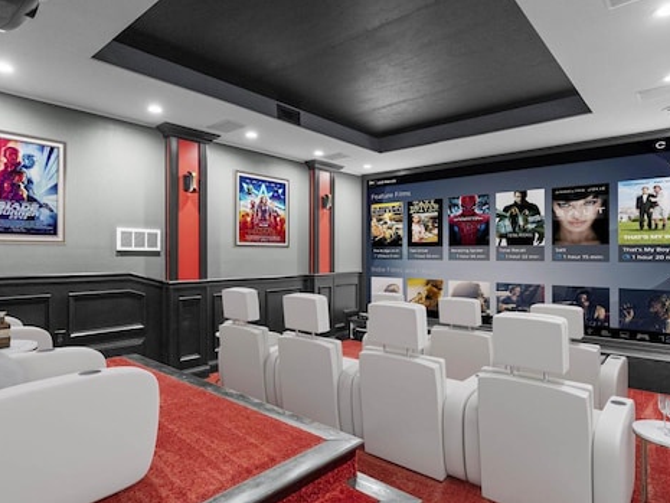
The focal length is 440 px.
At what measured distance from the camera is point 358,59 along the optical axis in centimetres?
407

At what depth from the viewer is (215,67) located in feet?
13.8

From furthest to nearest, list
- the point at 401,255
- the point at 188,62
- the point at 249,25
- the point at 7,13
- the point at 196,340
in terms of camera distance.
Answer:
the point at 401,255 > the point at 196,340 > the point at 188,62 > the point at 249,25 > the point at 7,13

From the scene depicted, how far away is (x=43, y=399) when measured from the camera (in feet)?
4.67

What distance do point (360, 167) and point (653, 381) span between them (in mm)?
5158

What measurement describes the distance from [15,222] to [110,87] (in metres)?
1.63

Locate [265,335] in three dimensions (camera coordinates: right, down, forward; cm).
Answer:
(-65, 78, 405)

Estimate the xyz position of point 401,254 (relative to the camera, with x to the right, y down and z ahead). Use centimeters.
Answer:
(119, 6, 798)

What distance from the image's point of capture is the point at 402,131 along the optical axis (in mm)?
6463

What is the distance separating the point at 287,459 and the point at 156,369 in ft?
6.48

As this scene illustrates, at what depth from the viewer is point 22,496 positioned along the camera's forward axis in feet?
4.67

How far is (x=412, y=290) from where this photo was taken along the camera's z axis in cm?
781

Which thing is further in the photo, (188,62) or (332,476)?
(188,62)

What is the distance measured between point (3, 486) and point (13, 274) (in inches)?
136

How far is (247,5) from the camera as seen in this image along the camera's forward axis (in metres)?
3.16

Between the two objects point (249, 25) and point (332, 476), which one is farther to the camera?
point (249, 25)

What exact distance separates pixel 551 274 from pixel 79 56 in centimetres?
619

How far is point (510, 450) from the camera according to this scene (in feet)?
8.23

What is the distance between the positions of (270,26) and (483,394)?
3.10 m

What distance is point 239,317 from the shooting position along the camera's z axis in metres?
4.05

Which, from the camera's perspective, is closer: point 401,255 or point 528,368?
point 528,368

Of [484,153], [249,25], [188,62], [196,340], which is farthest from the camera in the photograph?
[484,153]

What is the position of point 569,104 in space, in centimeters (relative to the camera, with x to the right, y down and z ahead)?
(262, -164, 500)
